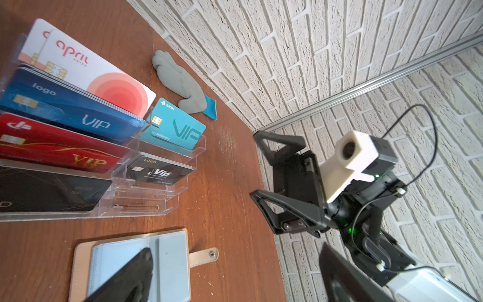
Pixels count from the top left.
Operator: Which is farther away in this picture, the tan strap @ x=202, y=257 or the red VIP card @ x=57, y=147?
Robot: tan strap
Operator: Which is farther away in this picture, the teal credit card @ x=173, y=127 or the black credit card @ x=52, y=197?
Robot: teal credit card
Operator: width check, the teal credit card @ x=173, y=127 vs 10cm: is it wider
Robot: No
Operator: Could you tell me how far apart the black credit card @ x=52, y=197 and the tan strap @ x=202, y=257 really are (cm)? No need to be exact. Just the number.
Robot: 23
